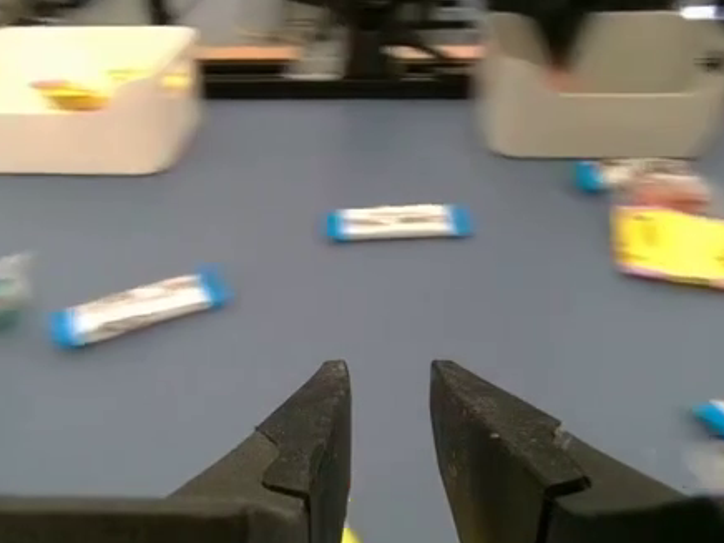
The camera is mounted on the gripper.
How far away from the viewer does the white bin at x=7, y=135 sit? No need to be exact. ~0.42 m
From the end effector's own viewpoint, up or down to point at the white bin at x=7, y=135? up
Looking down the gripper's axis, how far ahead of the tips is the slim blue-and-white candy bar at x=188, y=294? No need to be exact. ~0.20 m
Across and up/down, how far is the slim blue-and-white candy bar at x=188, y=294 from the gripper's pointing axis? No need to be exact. left: 0.10 m; down: 0.05 m
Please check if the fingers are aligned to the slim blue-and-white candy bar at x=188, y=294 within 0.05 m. no
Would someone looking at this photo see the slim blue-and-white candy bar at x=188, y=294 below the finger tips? no
